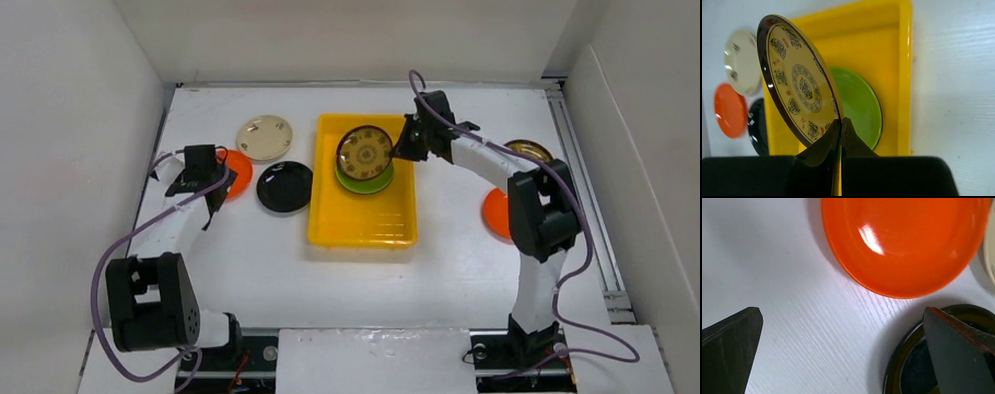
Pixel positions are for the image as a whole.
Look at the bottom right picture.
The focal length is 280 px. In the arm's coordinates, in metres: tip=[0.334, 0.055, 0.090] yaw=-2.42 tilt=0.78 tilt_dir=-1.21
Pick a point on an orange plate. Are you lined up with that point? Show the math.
Orange plate: pixel (906, 202)
Spot straight below the gripper: (812, 286)
Gap right in the image ~ 0.079 m
Gap up in the image ~ 0.067 m
Image right, in the arm's axes = (cos(yaw), sin(yaw)) = (cos(-2.42), sin(-2.42)) = (-0.751, -0.661)
Image up, in the arm's axes = (-sin(yaw), cos(yaw)) = (0.661, -0.751)
Move = gap right * image right + gap up * image up = 0.079 * (-0.751, -0.661) + 0.067 * (0.661, -0.751) = (-0.015, -0.103) m
New position = tip + move = (0.334, 0.055) + (-0.015, -0.103) = (0.319, -0.048) m
Distance to move = sqrt((-0.015)**2 + (-0.103)**2) = 0.104 m
Lined up (within 0.02 m)? 0.104 >= 0.02, so no
